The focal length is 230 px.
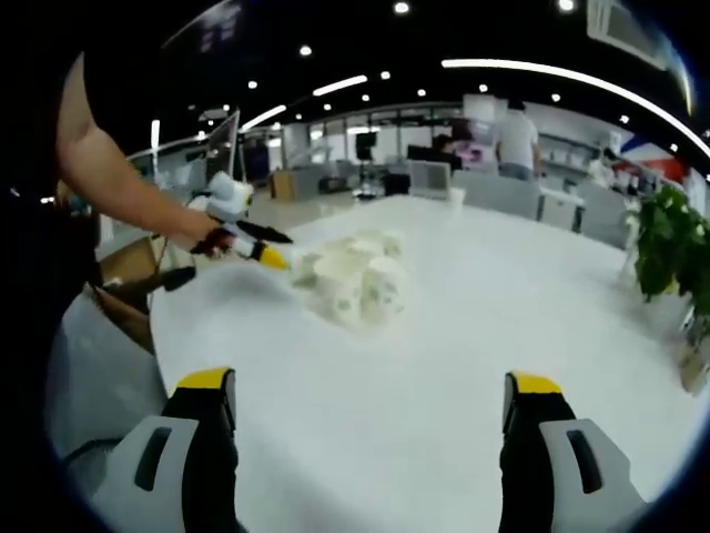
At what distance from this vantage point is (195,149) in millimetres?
4156

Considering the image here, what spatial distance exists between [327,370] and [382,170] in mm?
5149

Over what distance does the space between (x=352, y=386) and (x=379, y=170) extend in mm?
5168

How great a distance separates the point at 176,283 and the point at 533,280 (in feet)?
2.664

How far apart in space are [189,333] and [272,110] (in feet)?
20.020

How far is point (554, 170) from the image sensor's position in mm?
3039

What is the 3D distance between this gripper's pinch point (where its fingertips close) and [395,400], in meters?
0.121

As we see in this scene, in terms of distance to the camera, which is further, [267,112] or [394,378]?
[267,112]

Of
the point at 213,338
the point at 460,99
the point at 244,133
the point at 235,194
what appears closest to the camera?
the point at 213,338

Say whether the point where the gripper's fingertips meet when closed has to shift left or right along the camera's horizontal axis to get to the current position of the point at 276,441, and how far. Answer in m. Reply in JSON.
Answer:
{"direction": "left", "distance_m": 0.096}

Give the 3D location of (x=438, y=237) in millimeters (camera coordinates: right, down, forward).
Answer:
(205, -91, 629)

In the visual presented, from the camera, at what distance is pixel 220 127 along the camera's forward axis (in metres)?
0.547

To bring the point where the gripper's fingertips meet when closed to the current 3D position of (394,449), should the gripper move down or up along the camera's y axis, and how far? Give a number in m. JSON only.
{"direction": "down", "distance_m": 0.107}

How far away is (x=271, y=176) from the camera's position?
183.74 inches

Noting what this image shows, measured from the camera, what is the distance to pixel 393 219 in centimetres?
80.0

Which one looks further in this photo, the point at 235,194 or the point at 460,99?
the point at 460,99

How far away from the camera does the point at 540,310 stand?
320 millimetres

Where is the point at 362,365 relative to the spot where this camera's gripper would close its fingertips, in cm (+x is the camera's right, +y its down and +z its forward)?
(-1.5, 5.8, 13.4)

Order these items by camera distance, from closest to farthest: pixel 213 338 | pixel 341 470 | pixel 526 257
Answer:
pixel 341 470, pixel 213 338, pixel 526 257

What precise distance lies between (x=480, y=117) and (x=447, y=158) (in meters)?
2.882

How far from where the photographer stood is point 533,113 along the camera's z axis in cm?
287.1

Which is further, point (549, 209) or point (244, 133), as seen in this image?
point (244, 133)

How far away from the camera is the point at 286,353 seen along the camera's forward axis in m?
0.278

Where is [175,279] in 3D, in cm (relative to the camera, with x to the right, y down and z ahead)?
(-47.2, 2.4, 44.6)

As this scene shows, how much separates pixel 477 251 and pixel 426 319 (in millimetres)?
305

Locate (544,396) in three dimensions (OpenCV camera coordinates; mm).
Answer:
(73, 52, 64)

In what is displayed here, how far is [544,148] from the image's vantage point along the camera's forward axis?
118.31 inches
